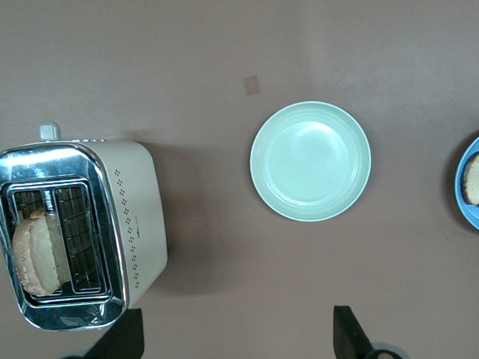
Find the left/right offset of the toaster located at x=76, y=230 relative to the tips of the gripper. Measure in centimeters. left by 23
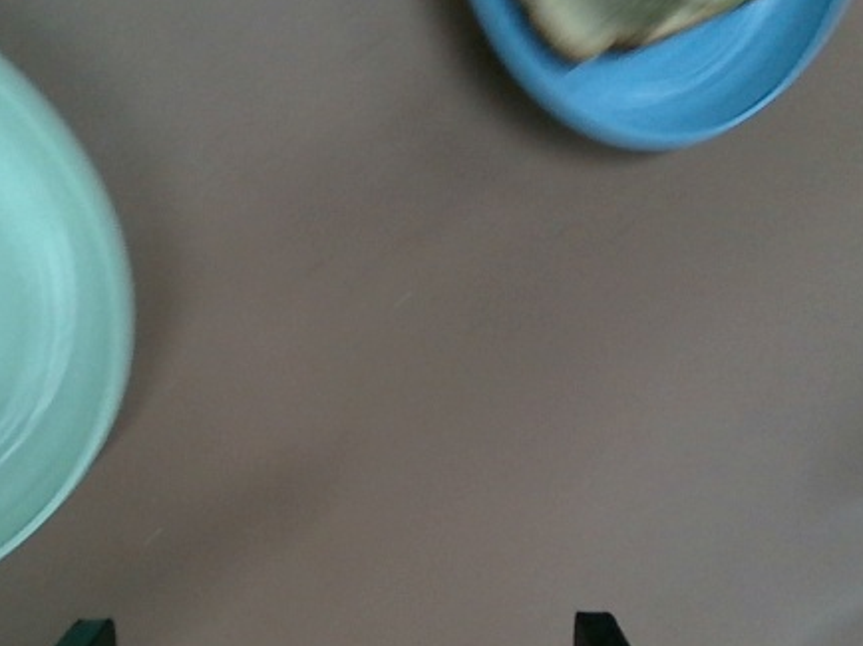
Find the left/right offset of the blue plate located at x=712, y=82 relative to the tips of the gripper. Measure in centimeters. right by 14
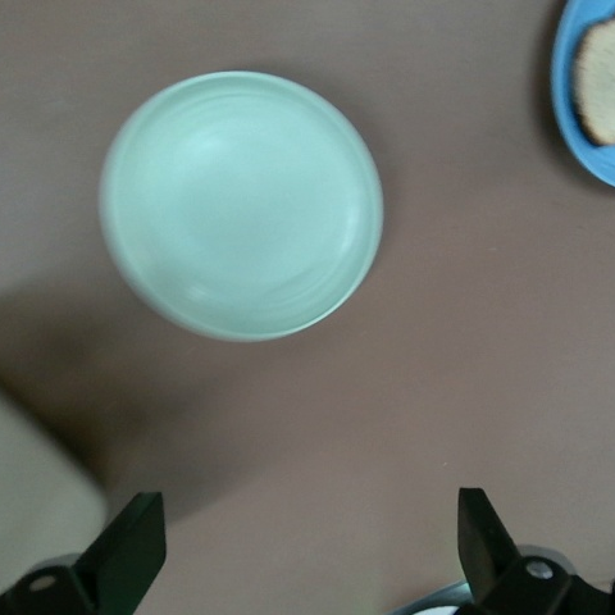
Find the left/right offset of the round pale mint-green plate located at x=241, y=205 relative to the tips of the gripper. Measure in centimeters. left by 7
